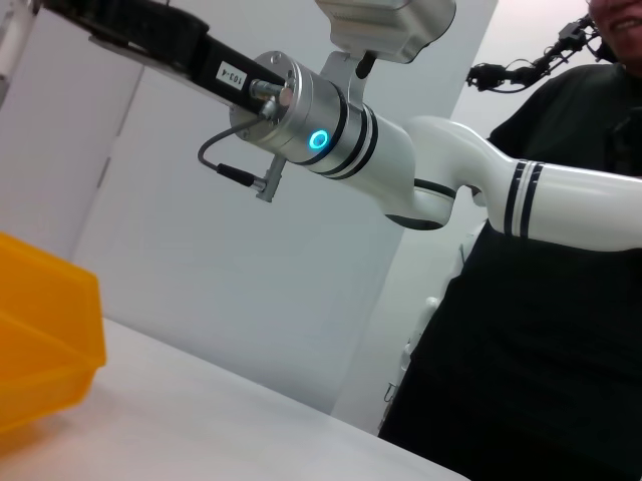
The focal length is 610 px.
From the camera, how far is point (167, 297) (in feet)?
2.735

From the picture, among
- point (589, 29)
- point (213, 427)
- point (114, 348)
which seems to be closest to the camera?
point (213, 427)

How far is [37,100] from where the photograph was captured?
0.635m

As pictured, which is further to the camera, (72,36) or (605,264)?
(605,264)

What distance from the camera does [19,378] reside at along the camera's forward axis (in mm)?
410

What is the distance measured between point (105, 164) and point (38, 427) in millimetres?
427

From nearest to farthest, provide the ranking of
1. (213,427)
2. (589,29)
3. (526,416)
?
(213,427), (526,416), (589,29)

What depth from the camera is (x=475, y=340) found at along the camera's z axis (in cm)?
90.5

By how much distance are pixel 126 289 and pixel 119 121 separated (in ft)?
0.737

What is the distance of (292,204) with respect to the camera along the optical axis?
2.670 ft

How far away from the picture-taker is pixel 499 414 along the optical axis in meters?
0.861

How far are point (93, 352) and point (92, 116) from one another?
0.355m

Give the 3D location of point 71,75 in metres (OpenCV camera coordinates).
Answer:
(-0.263, -0.182, 0.669)

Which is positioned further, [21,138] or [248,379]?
[248,379]

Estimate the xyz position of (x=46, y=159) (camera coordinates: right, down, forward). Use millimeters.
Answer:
(-303, -95, 697)

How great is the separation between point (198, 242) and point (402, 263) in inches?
68.55

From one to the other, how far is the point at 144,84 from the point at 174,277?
25.8 cm

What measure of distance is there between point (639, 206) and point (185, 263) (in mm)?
550

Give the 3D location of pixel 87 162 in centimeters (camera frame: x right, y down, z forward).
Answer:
(-28.8, -10.2, 78.0)

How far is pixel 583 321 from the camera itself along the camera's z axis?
2.726ft

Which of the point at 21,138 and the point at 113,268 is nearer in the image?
the point at 21,138

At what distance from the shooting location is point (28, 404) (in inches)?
16.74

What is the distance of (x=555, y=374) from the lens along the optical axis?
2.764 ft
